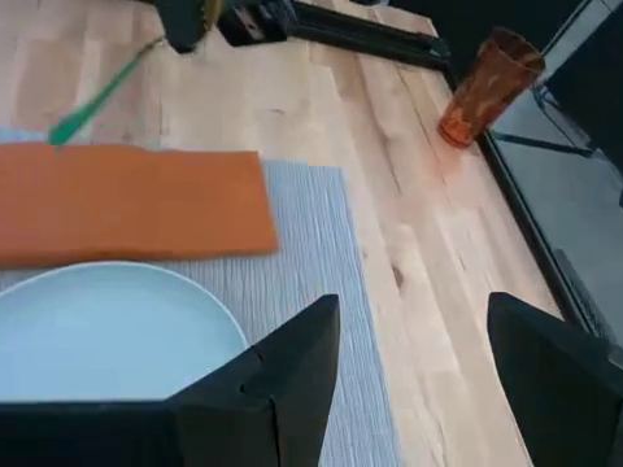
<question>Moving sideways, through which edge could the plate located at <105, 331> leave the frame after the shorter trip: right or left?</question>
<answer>Left.</answer>
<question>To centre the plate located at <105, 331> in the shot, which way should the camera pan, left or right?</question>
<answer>Left.</answer>
